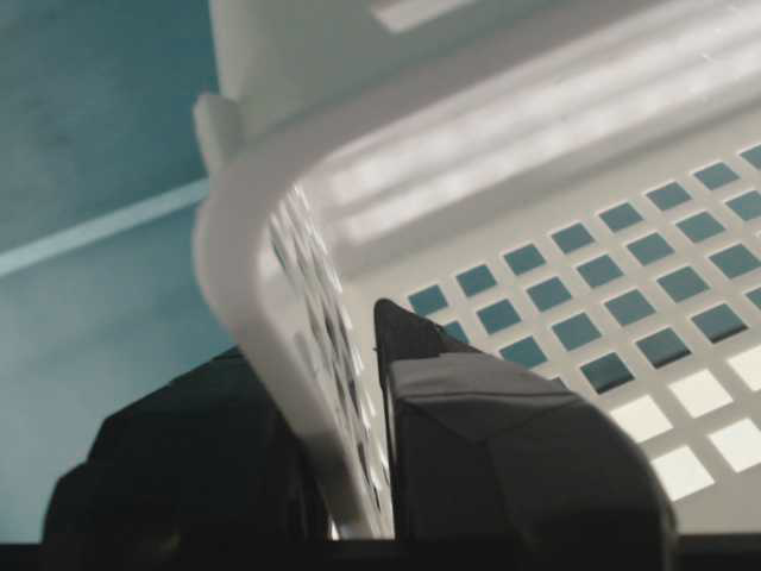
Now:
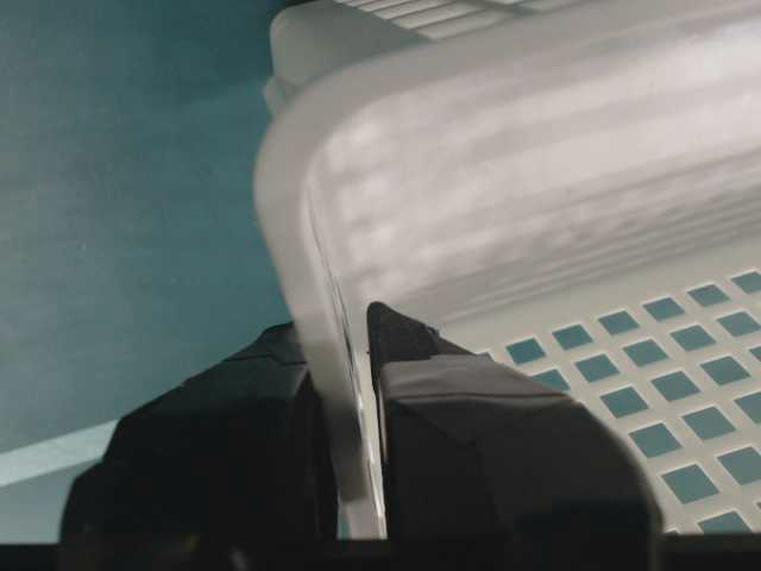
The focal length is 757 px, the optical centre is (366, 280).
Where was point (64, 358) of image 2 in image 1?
[133, 164]
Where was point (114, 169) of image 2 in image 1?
[149, 65]
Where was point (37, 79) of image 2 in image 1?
[113, 25]
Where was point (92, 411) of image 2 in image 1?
[148, 193]
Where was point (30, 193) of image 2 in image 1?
[113, 79]
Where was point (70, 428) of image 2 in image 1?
[138, 203]
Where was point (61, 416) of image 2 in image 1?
[133, 196]
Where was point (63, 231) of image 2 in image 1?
[129, 97]
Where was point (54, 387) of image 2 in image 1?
[129, 180]
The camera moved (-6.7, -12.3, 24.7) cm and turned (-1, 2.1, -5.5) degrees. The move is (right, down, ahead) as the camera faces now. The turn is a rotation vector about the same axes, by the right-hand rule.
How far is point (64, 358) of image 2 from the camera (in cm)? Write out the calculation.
Same point in image 1: (133, 164)
Lens distortion: small
Corrected for the turn = (133, 164) rotated by (1, -2.1, 5.5) degrees = (115, 126)
Disparity in y = 126 − 358 = -232 px
Pixels from centre = 126 − 280 = -154 px
Depth = (focal length × move down − pixels from centre × move ahead) ÷ disparity = (757 × (-12.3) − (-154) × 24.7) ÷ (-232) = (-9311.1 − (-3803.8)) ÷ (-232) = -5507.3 ÷ (-232) = 23.7 cm
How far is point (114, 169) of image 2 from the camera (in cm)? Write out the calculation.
Same point in image 1: (149, 65)
Lens distortion: small
Corrected for the turn = (149, 65) rotated by (1, -2.1, 5.5) degrees = (140, 27)
Disparity in y = 27 − 169 = -142 px
Pixels from centre = 27 − 280 = -253 px
Depth = (focal length × move down − pixels from centre × move ahead) ÷ disparity = (757 × (-12.3) − (-253) × 24.7) ÷ (-142) = (-9311.1 − (-6249.1)) ÷ (-142) = -3062 ÷ (-142) = 21.6 cm
